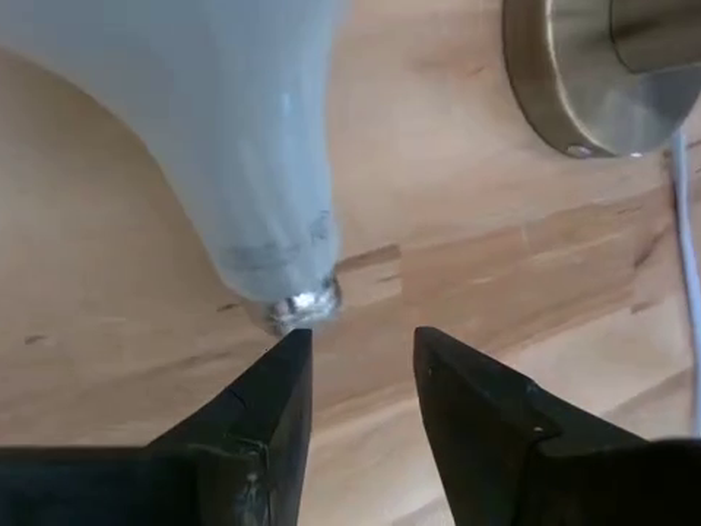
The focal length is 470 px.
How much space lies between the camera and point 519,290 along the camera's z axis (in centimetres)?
18.7

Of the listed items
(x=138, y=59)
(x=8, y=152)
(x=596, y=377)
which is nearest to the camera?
(x=138, y=59)

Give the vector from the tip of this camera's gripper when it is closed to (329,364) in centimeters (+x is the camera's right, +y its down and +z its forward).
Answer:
(-0.9, 1.3, 4.3)

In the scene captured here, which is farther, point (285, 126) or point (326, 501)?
point (326, 501)

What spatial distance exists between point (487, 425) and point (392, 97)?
0.105 meters

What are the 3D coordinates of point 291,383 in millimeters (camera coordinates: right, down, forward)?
(-10, 19, 75)

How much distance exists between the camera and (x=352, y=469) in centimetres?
16.6

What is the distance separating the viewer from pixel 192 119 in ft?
0.274

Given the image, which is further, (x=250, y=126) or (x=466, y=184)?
(x=466, y=184)

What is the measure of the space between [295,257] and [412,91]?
0.245 feet

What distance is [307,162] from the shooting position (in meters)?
0.097

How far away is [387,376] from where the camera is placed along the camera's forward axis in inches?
6.52

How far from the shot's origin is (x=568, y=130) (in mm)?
170

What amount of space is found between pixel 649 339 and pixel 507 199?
4.78 inches

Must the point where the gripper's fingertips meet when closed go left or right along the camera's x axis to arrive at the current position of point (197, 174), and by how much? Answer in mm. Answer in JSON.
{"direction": "left", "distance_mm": 32}

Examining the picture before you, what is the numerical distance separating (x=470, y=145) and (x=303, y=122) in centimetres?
8.6

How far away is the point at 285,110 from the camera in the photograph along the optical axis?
89 mm

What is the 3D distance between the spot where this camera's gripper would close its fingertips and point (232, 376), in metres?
0.049

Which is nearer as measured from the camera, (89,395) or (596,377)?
(89,395)

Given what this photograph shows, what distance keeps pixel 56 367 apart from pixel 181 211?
5.1cm

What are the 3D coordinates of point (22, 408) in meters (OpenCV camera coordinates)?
(-0.083, 0.037, 0.112)

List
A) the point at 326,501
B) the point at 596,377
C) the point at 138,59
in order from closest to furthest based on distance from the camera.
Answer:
the point at 138,59 → the point at 326,501 → the point at 596,377

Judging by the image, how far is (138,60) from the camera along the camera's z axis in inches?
3.04

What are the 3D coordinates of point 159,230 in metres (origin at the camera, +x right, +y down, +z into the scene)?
(-0.050, -0.009, 0.120)

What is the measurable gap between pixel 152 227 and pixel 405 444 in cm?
11.9

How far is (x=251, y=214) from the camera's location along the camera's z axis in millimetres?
95

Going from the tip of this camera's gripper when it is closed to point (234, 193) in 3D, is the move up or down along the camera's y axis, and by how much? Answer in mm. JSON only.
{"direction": "up", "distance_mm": 34}
